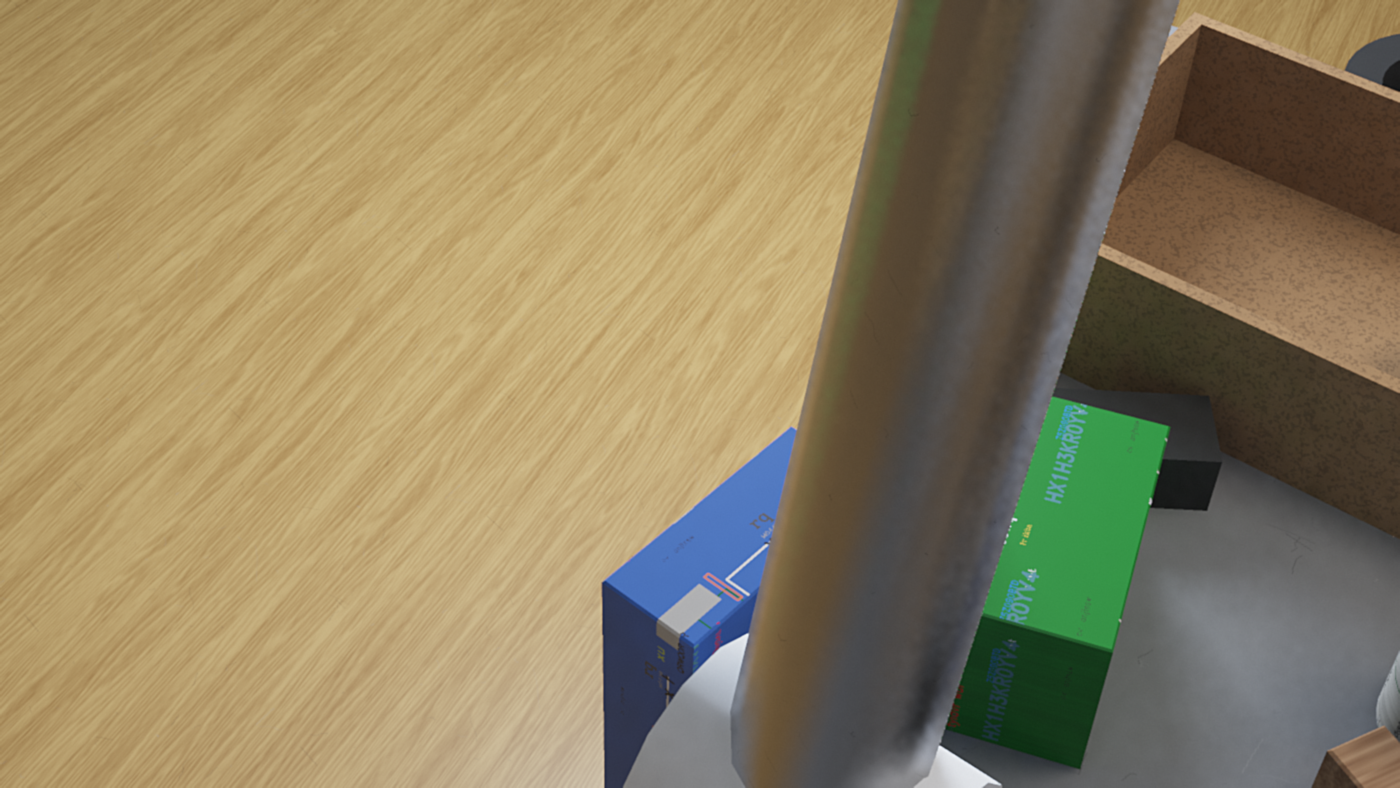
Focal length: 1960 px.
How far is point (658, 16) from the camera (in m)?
2.329
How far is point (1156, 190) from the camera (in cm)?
100.9
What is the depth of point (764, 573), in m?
0.483
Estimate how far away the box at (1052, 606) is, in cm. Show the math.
Actual span ~ 14.0 cm
Edges: (1012, 748), (1109, 411)
Apparent span = sqrt((1109 - 1012)**2 + (748 - 411)**2) = 351 px
Depth = focal length * actual span / apparent span = 1960 * 14.0 / 351 = 78.2 cm
